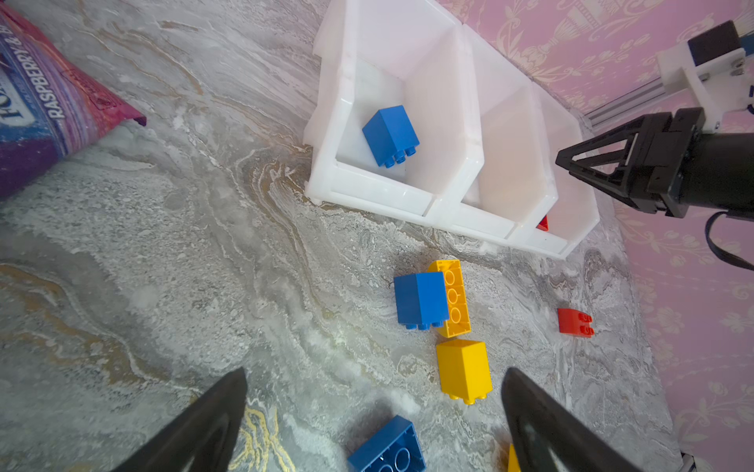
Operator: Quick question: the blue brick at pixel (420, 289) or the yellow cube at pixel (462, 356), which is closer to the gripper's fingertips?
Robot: the blue brick
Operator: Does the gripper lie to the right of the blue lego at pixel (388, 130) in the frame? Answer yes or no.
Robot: no
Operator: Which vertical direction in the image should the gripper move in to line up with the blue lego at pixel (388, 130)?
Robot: up
